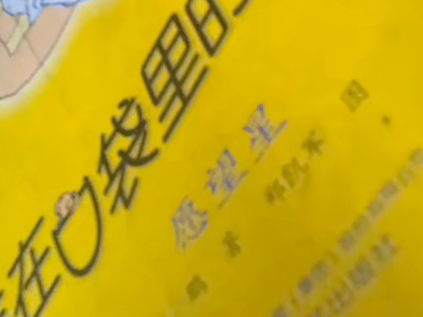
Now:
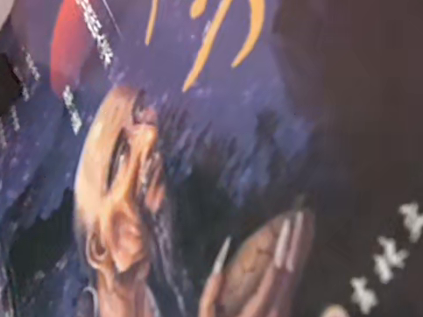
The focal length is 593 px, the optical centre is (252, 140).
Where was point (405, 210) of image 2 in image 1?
moved
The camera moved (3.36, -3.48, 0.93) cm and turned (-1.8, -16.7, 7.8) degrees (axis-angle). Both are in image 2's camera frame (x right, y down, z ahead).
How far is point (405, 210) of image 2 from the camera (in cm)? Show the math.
Match in image 1: it moved, so can't triangulate
Estimated depth ~ 7.1 cm
